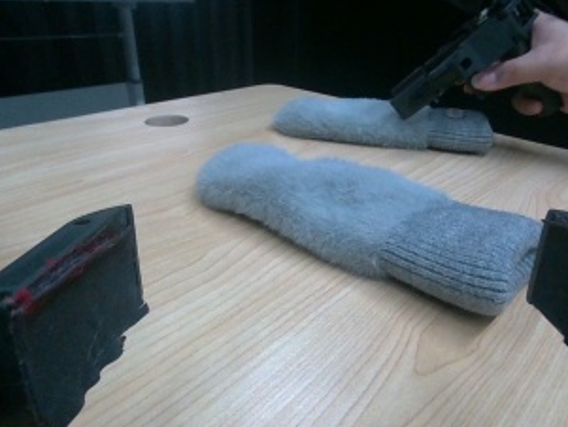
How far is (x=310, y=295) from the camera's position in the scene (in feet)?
0.679

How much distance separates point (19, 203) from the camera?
0.954 ft

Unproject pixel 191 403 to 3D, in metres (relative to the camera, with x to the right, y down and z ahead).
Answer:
(-0.034, 0.070, 0.151)

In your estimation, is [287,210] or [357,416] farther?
[287,210]

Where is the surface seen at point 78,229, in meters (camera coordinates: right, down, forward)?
(-0.038, 0.003, 0.077)

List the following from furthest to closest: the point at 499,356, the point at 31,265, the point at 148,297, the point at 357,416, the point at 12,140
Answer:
the point at 12,140, the point at 148,297, the point at 499,356, the point at 357,416, the point at 31,265

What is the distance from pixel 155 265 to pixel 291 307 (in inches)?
3.21

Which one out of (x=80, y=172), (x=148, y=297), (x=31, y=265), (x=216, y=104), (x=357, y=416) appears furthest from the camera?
(x=216, y=104)

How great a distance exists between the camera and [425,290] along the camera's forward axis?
197 millimetres

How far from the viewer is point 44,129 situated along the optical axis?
0.447 metres

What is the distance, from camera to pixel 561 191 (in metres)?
0.322

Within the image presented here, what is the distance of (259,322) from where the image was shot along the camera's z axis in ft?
0.624

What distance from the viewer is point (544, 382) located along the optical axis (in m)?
0.159

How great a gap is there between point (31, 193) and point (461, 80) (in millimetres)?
357

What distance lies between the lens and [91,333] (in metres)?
0.074

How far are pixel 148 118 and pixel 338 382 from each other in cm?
42.1

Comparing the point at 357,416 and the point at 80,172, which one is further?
the point at 80,172

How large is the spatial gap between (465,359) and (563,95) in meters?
0.294

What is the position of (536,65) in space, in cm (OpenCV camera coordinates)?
(21.2, -12.4, 33.3)

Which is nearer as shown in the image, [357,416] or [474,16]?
[357,416]

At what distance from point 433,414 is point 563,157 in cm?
35.9

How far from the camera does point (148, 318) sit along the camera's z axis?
0.625 ft

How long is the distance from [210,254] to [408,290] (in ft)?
0.367
